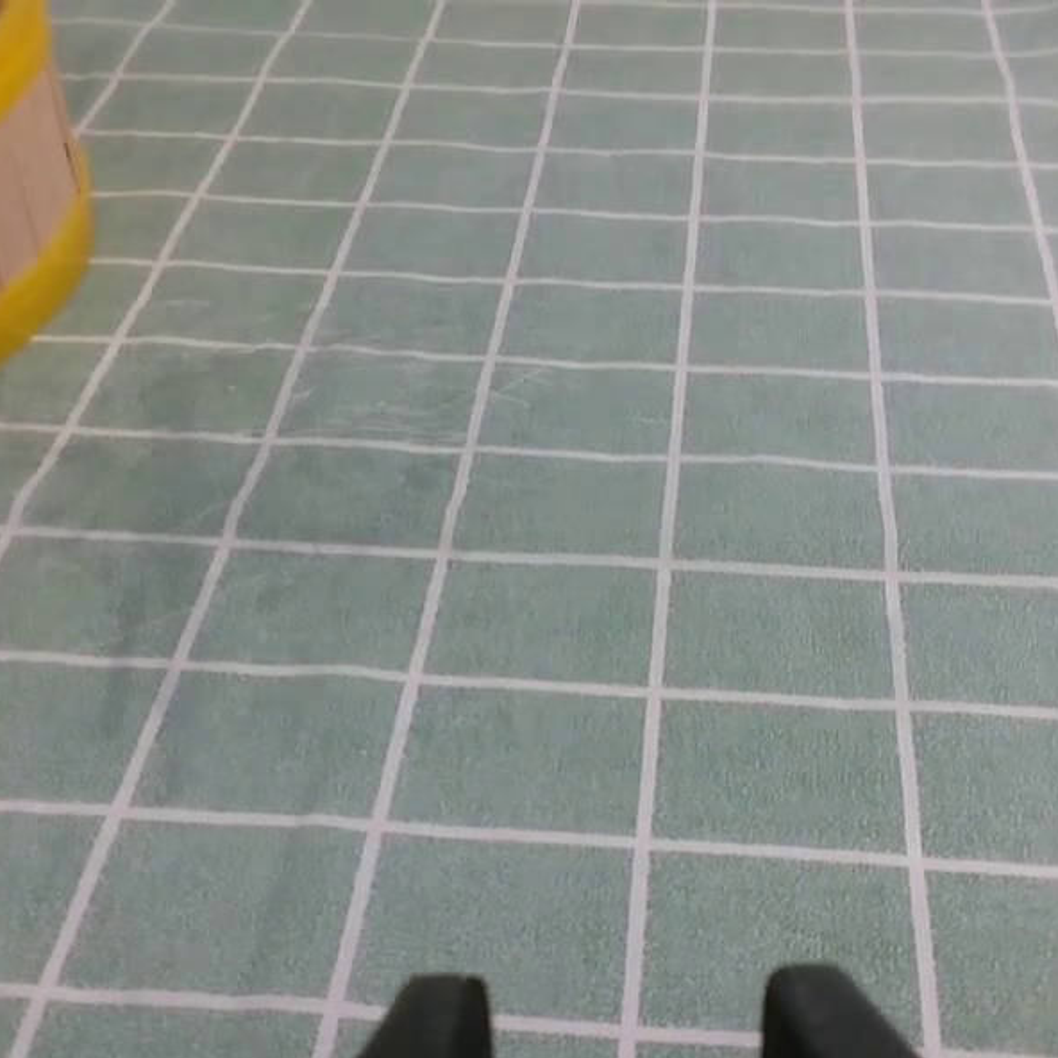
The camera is 21.7 cm above the table.
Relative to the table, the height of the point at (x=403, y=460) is 0.0 cm.
